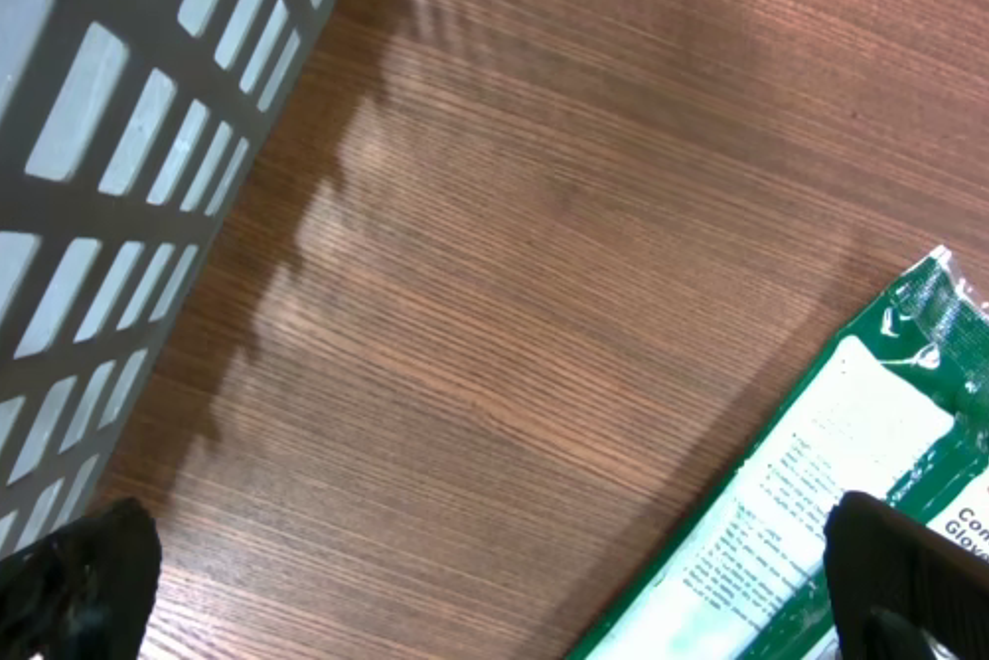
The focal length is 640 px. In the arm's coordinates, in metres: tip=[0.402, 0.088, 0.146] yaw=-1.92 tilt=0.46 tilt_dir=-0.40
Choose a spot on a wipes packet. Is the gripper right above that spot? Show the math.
Wipes packet: at (928, 419)
Where the gripper would land: (479, 394)
Gap right in the image ~ 0.174 m
Gap up in the image ~ -0.008 m
Image right, in the arm's axes = (cos(yaw), sin(yaw)) = (cos(-1.92), sin(-1.92)) = (-0.342, -0.940)
Image up, in the arm's axes = (-sin(yaw), cos(yaw)) = (0.940, -0.342)
Move = gap right * image right + gap up * image up = 0.174 * (-0.342, -0.940) + (-0.008) * (0.940, -0.342) = (-0.067, -0.161) m
Target = tip + move = (0.402, 0.088) + (-0.067, -0.161) = (0.335, -0.073) m
Length of the move = sqrt((-0.067)**2 + (-0.161)**2) = 0.174 m
Lined up (within 0.02 m)? 0.174 >= 0.02, so no
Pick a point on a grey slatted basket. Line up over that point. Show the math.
Grey slatted basket: at (77, 74)
Where the gripper would land: (479, 394)
Gap right in the image ~ -0.067 m
Gap up in the image ~ 0.069 m
Image right, in the arm's axes = (cos(yaw), sin(yaw)) = (cos(-1.92), sin(-1.92)) = (-0.342, -0.940)
Image up, in the arm's axes = (-sin(yaw), cos(yaw)) = (0.940, -0.342)
Move = gap right * image right + gap up * image up = -0.067 * (-0.342, -0.940) + 0.069 * (0.940, -0.342) = (0.088, 0.039) m
Target = tip + move = (0.402, 0.088) + (0.088, 0.039) = (0.490, 0.127) m
Length of the move = sqrt(0.088**2 + 0.039**2) = 0.096 m
Lined up already (within 0.02 m)? 0.096 >= 0.02, so no
